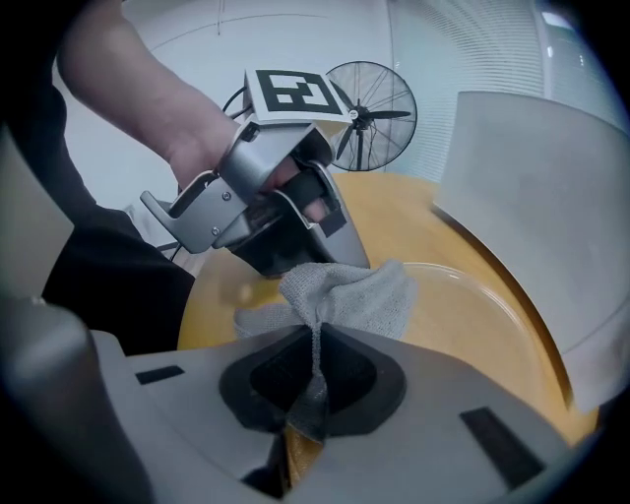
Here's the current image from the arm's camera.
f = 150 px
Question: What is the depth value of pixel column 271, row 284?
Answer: 6.1 inches.

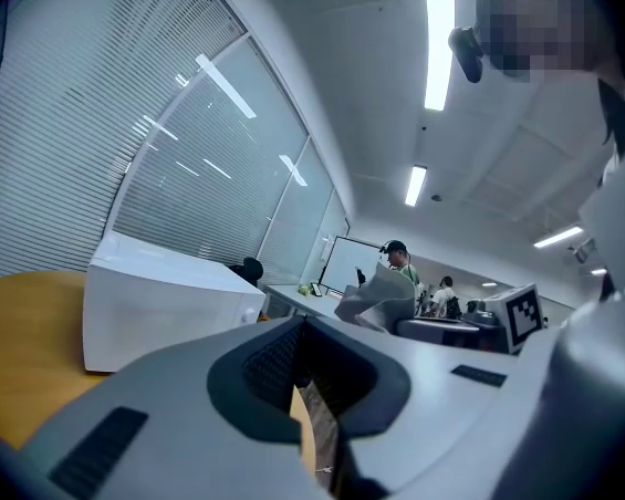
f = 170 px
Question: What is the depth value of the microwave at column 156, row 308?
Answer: 9.9 inches.

